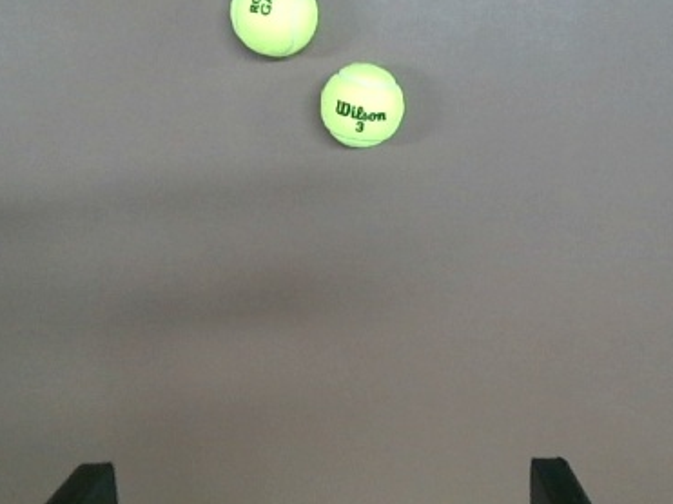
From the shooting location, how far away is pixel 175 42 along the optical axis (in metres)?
0.59

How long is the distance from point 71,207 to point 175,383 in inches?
7.46

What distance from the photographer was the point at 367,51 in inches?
23.22

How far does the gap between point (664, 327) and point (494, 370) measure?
0.16 meters

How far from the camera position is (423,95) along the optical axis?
59.7 cm

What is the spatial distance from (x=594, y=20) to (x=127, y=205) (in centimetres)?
43.6

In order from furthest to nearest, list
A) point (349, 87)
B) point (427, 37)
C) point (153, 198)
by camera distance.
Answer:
point (153, 198)
point (427, 37)
point (349, 87)

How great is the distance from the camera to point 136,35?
1.952ft

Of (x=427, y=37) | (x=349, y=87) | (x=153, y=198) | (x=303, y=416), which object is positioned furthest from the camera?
(x=303, y=416)

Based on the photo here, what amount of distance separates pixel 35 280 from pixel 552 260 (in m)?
0.47

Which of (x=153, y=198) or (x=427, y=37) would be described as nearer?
(x=427, y=37)

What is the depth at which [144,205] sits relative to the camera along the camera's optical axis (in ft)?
2.08

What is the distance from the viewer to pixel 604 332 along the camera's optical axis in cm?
64.8

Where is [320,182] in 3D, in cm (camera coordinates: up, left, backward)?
(6.2, 1.4, -62.2)

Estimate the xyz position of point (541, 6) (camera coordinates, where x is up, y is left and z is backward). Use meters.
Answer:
(0.207, -0.172, -0.572)

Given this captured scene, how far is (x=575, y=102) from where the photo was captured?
592mm

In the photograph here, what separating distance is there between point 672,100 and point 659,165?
0.189ft

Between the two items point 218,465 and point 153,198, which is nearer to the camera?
point 153,198

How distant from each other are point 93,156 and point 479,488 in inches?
18.98

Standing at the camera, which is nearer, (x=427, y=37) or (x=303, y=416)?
(x=427, y=37)

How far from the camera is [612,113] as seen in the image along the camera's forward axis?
59.3 centimetres

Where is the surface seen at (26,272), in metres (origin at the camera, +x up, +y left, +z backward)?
(-0.019, 0.284, -0.657)

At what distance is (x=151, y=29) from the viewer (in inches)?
23.35
